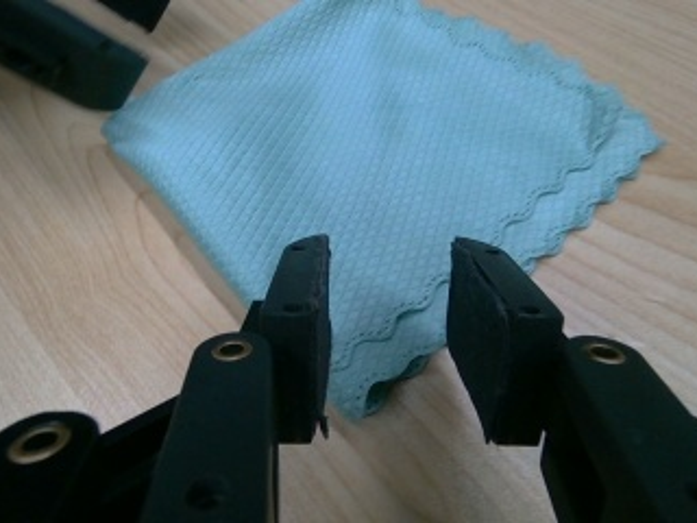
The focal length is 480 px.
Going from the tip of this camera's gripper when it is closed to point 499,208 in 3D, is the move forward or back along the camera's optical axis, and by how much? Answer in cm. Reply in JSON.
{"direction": "forward", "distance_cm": 2.4}

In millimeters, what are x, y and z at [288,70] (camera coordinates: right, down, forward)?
(-22, -69, 171)

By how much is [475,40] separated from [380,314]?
114 millimetres

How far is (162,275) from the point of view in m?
0.134

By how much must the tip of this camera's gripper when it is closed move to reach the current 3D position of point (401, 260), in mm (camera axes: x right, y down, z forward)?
(5, -7, 18)

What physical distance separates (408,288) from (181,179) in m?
0.075

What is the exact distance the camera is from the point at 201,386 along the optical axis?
0.207 ft

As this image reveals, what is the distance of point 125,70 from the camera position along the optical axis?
13.5cm

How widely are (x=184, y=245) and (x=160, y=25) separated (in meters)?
0.110

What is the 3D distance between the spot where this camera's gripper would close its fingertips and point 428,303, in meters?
0.016

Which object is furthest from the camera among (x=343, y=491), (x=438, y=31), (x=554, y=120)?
(x=438, y=31)

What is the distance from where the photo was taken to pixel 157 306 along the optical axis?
13.0 cm

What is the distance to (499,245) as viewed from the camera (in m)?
0.131

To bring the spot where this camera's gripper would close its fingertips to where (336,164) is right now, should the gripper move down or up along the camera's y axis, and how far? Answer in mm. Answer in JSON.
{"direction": "up", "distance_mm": 37}

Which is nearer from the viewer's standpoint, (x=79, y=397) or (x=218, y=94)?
(x=79, y=397)

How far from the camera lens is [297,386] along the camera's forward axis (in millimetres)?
74

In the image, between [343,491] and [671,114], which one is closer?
[343,491]

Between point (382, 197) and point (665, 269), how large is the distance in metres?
0.080

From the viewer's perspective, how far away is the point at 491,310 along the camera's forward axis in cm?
7.5

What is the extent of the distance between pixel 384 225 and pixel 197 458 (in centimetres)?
9.4

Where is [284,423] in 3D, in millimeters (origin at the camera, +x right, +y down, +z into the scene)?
(-10, 26, 76)

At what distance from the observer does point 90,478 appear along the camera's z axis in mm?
55

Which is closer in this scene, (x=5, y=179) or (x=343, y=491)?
(x=343, y=491)

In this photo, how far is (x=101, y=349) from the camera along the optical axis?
12.5 cm

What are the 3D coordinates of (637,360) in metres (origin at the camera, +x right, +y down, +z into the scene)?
(0.040, 0.014, 0.065)

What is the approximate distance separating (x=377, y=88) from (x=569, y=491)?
0.450 ft

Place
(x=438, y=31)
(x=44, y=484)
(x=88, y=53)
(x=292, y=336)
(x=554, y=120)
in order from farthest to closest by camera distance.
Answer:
(x=438, y=31) > (x=554, y=120) > (x=88, y=53) > (x=292, y=336) > (x=44, y=484)
